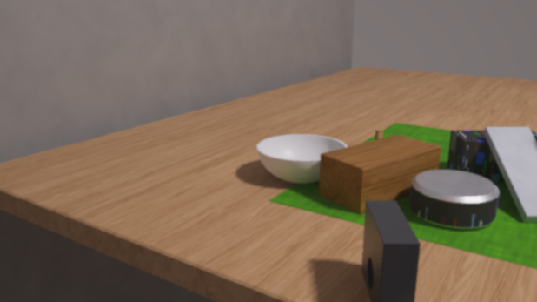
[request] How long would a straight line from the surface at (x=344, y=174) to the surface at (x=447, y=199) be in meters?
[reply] 0.105
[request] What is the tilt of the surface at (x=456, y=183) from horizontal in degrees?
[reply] 0
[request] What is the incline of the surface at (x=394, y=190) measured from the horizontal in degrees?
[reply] 90
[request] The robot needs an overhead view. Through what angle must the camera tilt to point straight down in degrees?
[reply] 73
